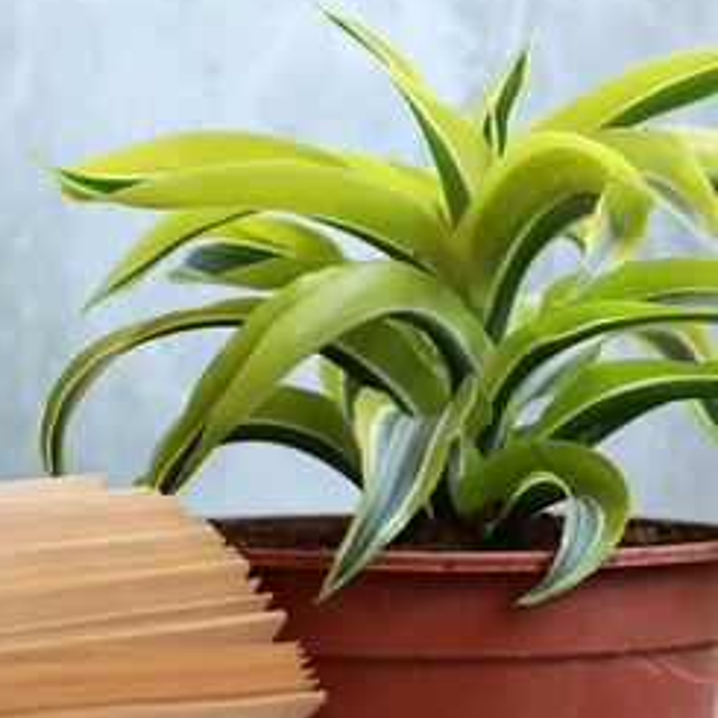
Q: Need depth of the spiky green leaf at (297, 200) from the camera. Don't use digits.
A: eighty-five centimetres
